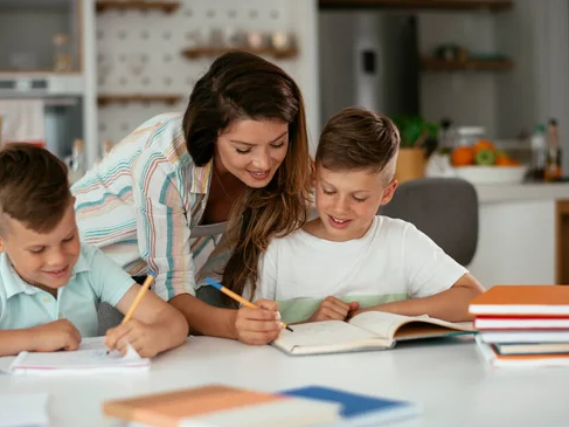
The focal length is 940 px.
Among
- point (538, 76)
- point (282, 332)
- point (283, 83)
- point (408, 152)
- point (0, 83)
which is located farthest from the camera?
point (538, 76)

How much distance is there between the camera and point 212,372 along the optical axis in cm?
125

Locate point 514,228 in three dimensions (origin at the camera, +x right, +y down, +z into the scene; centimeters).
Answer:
(98, 6, 403)

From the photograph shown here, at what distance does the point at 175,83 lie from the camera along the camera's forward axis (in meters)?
6.11

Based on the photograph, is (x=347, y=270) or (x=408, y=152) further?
(x=408, y=152)

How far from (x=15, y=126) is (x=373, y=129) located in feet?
13.8

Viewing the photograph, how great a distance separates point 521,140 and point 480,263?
9.61 ft

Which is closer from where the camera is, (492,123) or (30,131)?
(30,131)

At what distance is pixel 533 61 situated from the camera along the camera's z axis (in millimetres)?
6845

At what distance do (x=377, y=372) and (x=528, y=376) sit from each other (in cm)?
19

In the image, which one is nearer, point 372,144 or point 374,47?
point 372,144

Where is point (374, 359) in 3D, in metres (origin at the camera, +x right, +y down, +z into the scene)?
(0.13, 0.20, 1.31)

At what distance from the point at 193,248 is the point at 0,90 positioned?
12.9 ft

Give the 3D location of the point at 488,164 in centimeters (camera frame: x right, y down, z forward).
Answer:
(89, -21, 413)

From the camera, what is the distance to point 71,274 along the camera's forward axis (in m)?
1.56

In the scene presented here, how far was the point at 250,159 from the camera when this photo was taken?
1.72 meters

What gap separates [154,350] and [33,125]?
15.1 feet

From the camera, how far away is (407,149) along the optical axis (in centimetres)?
389

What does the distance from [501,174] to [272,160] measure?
2561mm

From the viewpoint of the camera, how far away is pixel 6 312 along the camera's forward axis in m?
1.53

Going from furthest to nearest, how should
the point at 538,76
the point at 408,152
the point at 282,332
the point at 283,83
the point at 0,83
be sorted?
the point at 538,76 → the point at 0,83 → the point at 408,152 → the point at 283,83 → the point at 282,332

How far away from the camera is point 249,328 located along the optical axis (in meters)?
1.44

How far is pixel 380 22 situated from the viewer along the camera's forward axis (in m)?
6.33
